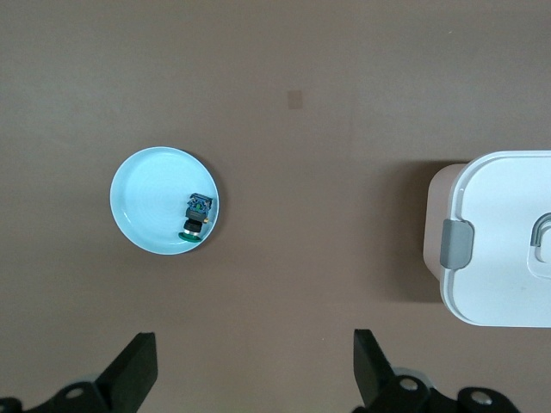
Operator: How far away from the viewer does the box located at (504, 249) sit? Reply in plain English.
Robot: The box located at (504, 249) sits about 434 mm away.
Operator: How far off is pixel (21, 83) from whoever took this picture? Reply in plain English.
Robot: Pixel (21, 83) sits about 550 mm away.
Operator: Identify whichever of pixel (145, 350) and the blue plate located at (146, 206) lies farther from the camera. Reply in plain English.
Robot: The blue plate located at (146, 206) is farther.
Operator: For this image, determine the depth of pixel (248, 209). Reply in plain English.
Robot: Around 583 mm.
